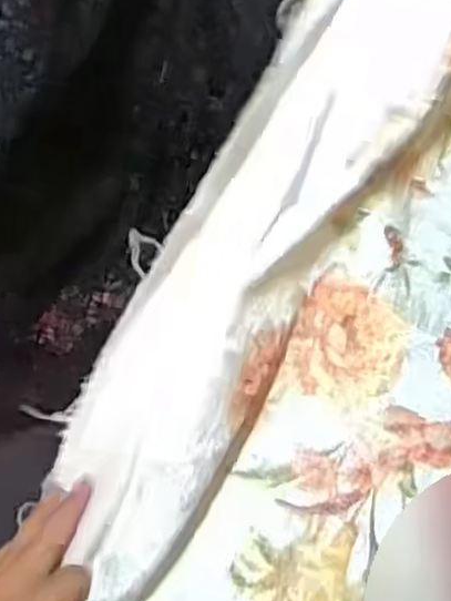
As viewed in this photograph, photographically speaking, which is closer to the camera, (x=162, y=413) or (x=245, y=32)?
(x=162, y=413)

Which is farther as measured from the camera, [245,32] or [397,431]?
[245,32]

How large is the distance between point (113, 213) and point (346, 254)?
0.14m

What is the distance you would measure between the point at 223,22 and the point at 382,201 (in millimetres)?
149

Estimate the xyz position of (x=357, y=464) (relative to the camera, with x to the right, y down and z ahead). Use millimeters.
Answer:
(74, 92, 474)

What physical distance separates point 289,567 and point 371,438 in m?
0.08

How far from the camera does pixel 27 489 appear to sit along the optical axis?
511 millimetres

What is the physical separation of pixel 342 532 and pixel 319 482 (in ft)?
0.10

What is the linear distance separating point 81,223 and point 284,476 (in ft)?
0.61

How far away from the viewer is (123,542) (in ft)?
1.46

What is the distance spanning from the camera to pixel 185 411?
0.45m

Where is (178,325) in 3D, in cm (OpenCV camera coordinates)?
(-2.5, 1.3, 45.8)

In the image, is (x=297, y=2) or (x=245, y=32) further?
(x=245, y=32)

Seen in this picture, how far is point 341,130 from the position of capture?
1.565 feet

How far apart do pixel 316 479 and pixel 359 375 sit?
64mm

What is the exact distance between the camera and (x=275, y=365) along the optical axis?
481 millimetres

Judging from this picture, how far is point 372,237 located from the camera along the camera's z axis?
492 millimetres

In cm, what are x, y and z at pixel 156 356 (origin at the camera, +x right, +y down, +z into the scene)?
(-3.7, 3.0, 46.1)

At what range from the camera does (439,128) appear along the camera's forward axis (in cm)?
51.6

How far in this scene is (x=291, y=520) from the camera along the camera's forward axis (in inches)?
18.71

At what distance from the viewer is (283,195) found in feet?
1.52
